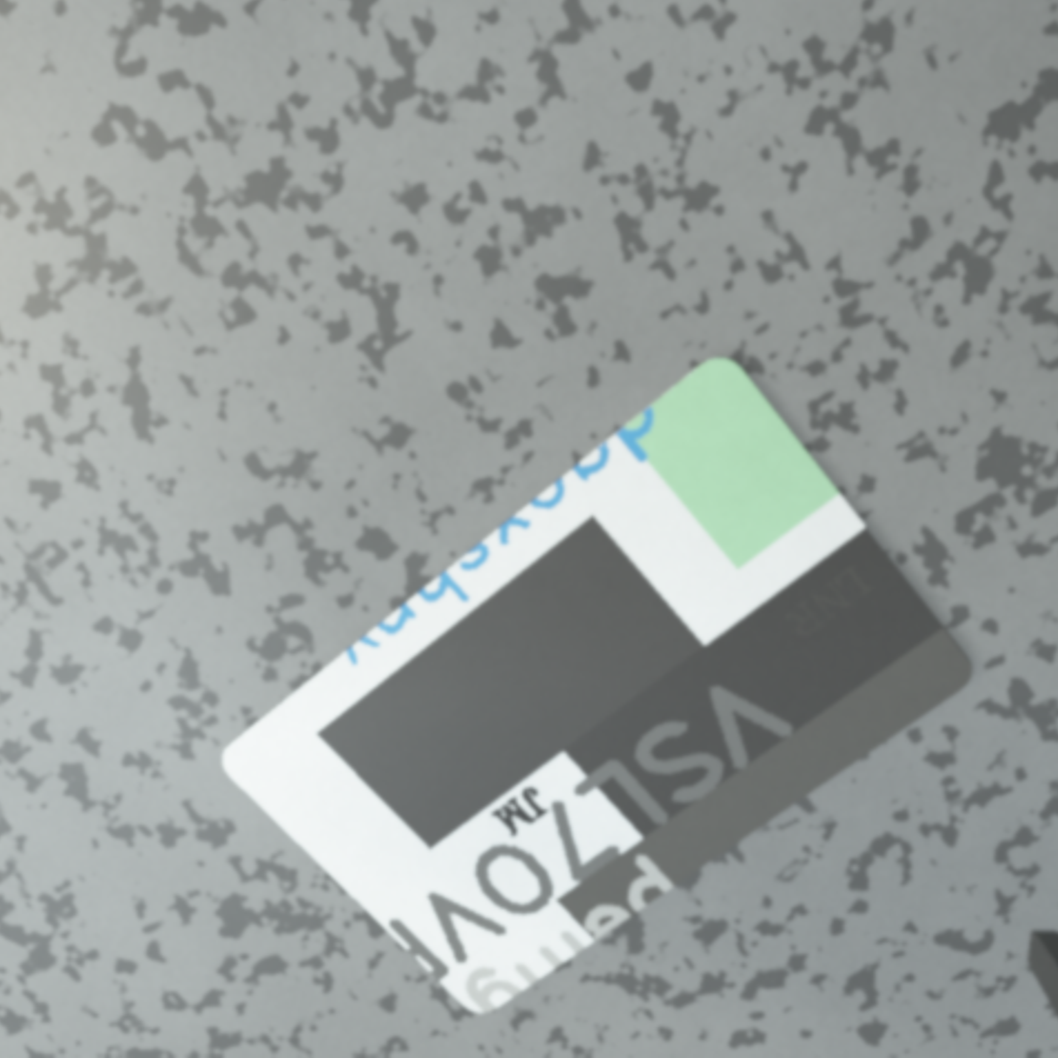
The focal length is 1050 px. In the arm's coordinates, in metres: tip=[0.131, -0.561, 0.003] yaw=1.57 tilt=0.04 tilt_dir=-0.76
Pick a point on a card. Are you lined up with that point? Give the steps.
Card: pixel (603, 694)
Spot straight below the gripper: (516, 758)
Gap right in the image ~ 0.012 m
Gap up in the image ~ 0.009 m
Image right, in the arm's axes = (cos(yaw), sin(yaw)) = (cos(1.57), sin(1.57)) = (0.001, 1.000)
Image up, in the arm's axes = (-sin(yaw), cos(yaw)) = (-1.000, 0.001)
Move = gap right * image right + gap up * image up = 0.012 * (0.001, 1.000) + 0.009 * (-1.000, 0.001) = (-0.009, 0.012) m
Goal = tip + move = (0.131, -0.561) + (-0.009, 0.012) = (0.122, -0.549) m
Length of the move = sqrt((-0.009)**2 + 0.012**2) = 0.015 m
Lined up (within 0.02 m)? 0.015 < 0.02, so yes
